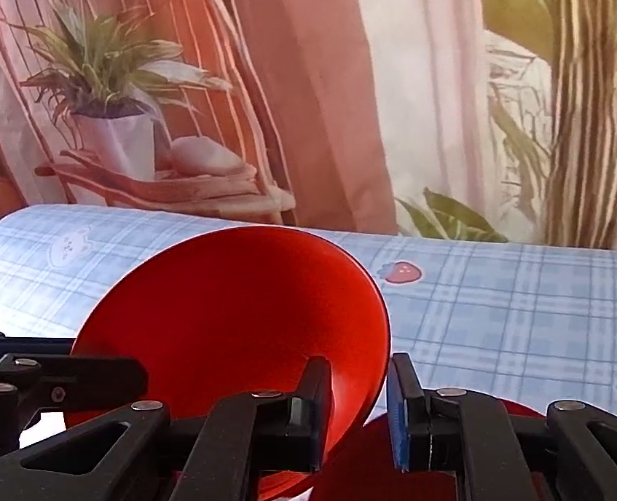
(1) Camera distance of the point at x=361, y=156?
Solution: About 492 millimeters
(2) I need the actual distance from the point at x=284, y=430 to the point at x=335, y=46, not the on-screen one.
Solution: About 383 millimeters
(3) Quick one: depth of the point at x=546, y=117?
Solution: About 371 millimeters
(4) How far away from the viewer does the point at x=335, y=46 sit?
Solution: About 423 millimeters
